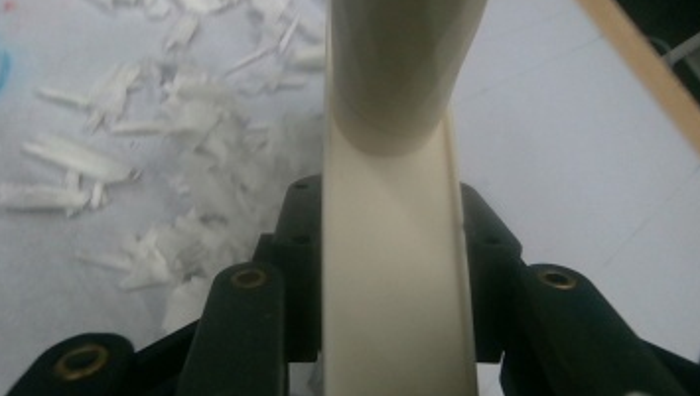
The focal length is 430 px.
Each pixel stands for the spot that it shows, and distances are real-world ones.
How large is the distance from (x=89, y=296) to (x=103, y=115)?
71 millimetres

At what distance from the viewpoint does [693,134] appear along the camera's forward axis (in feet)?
1.149

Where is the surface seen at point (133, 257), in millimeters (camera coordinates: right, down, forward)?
(-77, 21, 151)

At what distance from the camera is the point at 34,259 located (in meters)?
0.140

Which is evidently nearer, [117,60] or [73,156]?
[73,156]

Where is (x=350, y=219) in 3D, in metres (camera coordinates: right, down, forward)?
(0.000, 0.004, 0.084)

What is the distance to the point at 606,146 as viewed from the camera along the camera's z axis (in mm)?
283

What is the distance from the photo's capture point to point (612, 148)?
28.5 centimetres

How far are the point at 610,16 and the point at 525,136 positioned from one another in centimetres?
19.6

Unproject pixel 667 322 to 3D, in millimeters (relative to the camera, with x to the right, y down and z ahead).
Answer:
(179, 70, 243)

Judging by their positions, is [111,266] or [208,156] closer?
[111,266]

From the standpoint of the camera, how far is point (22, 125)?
15.4 centimetres

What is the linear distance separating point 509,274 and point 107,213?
0.139 metres

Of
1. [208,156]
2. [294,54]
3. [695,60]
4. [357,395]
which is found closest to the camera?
[357,395]

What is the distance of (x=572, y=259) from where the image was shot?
0.234 meters

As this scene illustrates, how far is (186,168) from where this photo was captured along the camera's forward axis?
0.559ft

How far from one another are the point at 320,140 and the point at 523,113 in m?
0.139

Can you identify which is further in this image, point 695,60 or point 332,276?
point 695,60

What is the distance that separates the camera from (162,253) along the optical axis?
6.09 inches

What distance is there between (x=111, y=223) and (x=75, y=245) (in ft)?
0.043

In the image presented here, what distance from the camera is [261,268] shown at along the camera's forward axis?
75 millimetres

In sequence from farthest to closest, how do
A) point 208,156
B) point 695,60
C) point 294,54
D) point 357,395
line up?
1. point 695,60
2. point 294,54
3. point 208,156
4. point 357,395
